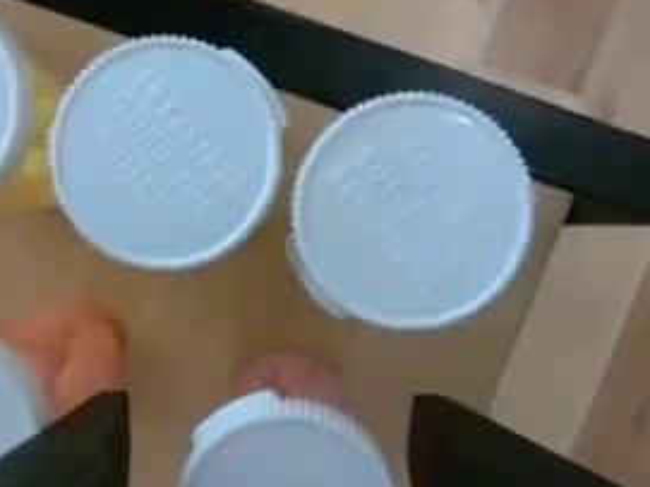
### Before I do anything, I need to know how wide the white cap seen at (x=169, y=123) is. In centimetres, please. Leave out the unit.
2.6

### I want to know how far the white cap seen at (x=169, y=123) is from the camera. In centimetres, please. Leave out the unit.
8.8

